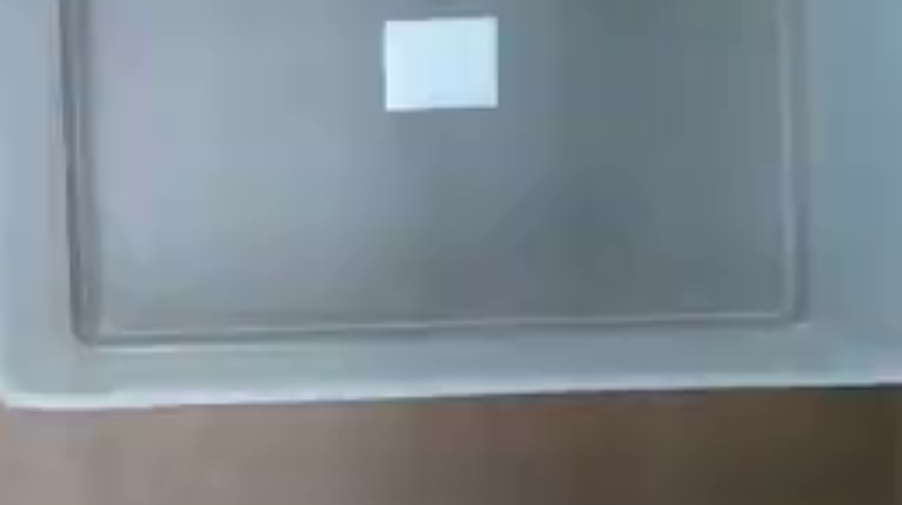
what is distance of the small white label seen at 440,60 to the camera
Approximately 552 mm

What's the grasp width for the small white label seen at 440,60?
Approximately 45 mm

